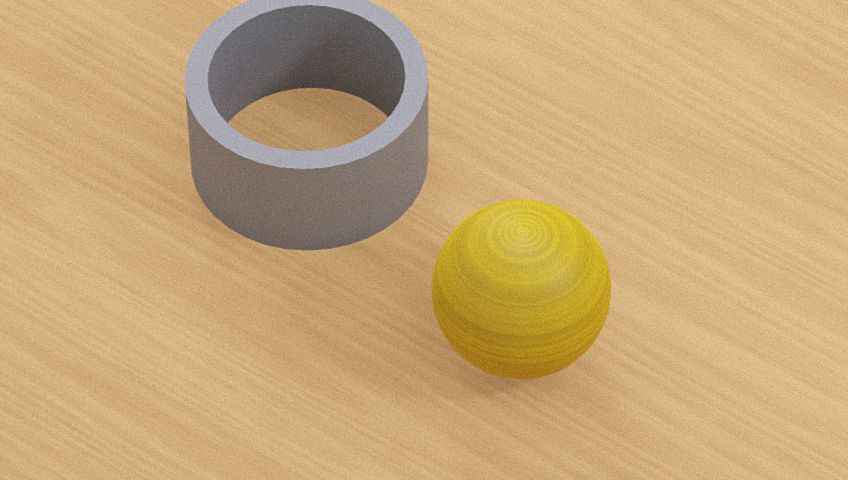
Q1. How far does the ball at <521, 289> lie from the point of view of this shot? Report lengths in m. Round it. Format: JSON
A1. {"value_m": 1.3}

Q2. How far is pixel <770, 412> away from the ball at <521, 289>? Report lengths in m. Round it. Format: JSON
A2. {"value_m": 0.1}

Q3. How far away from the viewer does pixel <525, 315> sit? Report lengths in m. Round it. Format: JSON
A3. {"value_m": 1.3}

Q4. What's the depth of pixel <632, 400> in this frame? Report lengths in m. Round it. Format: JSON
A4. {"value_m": 1.4}

